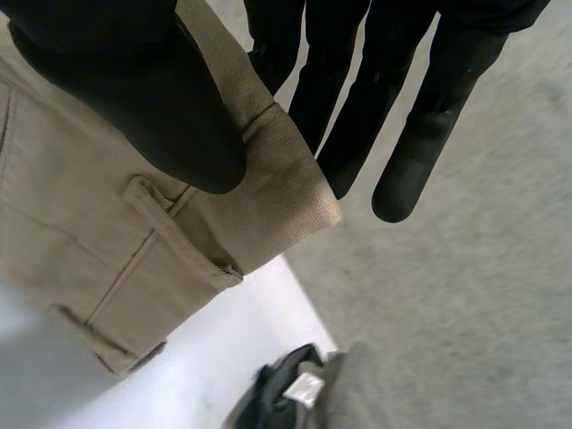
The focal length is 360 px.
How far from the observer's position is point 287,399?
40.5 cm

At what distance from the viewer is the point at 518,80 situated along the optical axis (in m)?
0.59

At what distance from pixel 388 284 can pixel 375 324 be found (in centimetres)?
9.4

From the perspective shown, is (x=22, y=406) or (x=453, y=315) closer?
(x=22, y=406)

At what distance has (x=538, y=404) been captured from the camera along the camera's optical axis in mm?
652

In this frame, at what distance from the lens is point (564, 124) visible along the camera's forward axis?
58.1 centimetres

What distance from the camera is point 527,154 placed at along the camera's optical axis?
604 mm

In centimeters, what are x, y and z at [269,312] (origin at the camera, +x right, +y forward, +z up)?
(-2.9, 63.6, -17.3)

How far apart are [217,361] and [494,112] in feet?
1.96

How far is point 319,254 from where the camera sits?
0.76 meters

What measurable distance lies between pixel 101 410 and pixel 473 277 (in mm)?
617

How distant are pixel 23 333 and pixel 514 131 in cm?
72.7

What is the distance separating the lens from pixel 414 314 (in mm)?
709

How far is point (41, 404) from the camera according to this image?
29.1cm

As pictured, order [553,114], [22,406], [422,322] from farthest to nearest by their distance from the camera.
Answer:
[422,322] > [553,114] > [22,406]

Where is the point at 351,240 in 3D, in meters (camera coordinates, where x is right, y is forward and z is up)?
(0.133, 0.733, -0.053)

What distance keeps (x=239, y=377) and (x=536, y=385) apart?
547 mm

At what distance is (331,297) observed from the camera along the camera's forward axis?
765 millimetres

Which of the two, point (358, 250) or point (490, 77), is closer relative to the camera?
point (490, 77)

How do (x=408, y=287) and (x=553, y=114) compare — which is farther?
(x=408, y=287)

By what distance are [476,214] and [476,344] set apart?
0.25 m

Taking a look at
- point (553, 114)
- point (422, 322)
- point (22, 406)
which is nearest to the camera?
point (22, 406)

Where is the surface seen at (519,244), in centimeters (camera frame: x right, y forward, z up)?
(40.9, 62.7, -5.2)
